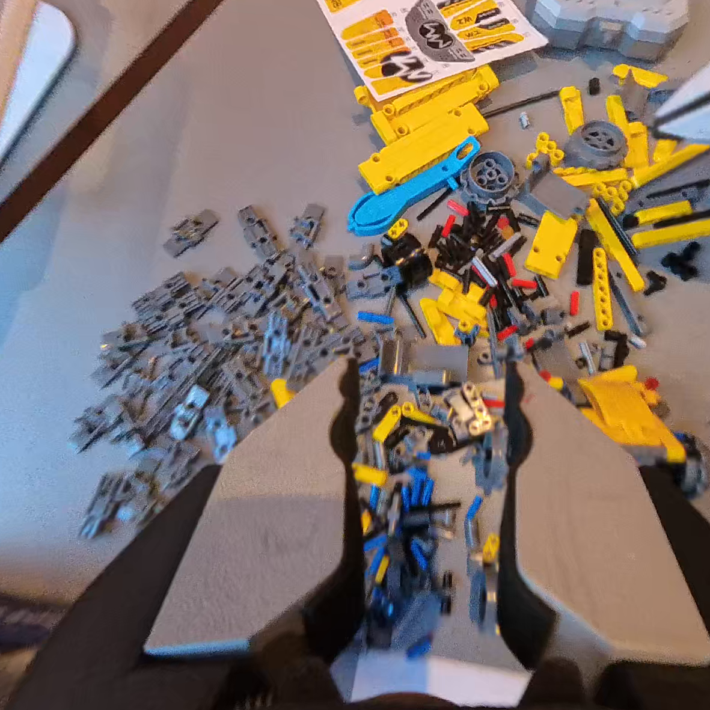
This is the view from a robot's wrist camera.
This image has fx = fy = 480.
What depth does the camera see the point at column 696, row 34 at? Answer in a sentence.
I'd say 353 mm.
The point at column 660, row 506 and the point at column 210, row 338: which one is nearer to the camera? Tell me briefly.
the point at column 660, row 506
If I'm looking through this camera, how far away is the point at column 254, row 161? Answer in a sentence.
It's 364 mm away.
How much farther into the scene does the point at column 318, row 140 lie than the point at column 701, row 475? Tell me briefly.
128 mm, approximately.
How far back from the lens is the point at column 496, row 389? Answer in a sentence.
The depth is 299 mm.
